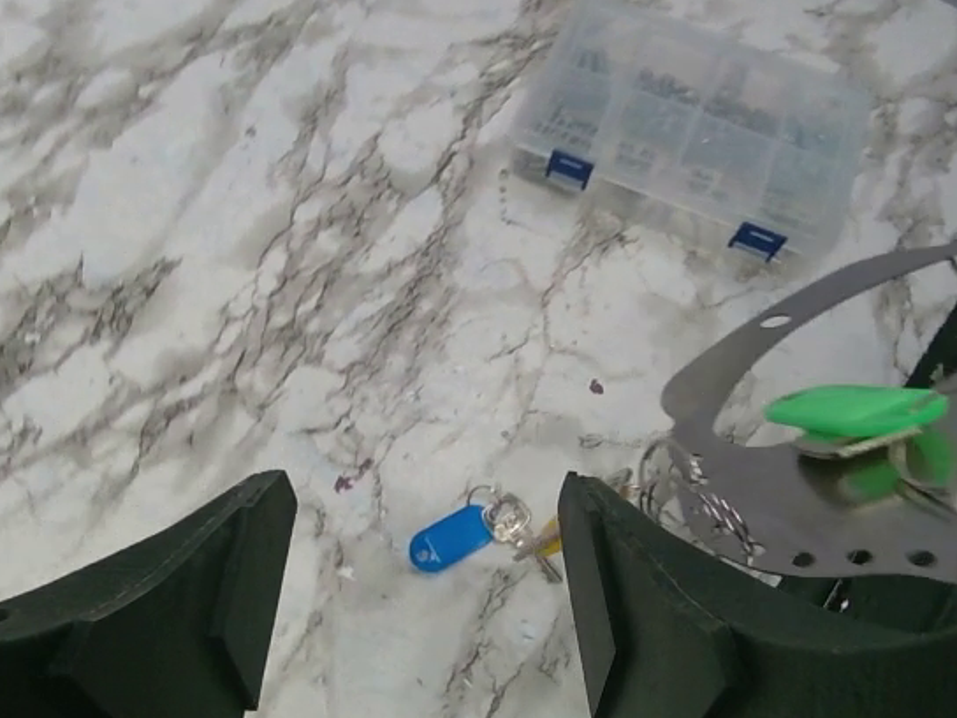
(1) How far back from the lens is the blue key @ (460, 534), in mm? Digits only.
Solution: 355
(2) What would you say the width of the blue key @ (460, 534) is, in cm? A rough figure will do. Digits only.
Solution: 2
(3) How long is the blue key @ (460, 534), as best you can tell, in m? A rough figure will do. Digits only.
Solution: 0.04
